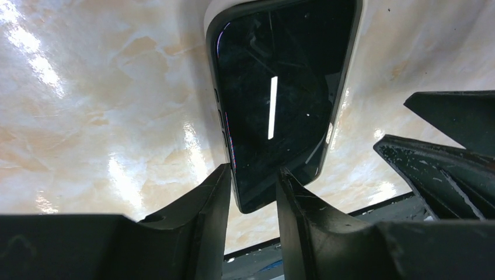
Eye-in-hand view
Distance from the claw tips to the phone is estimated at 0.075 m.
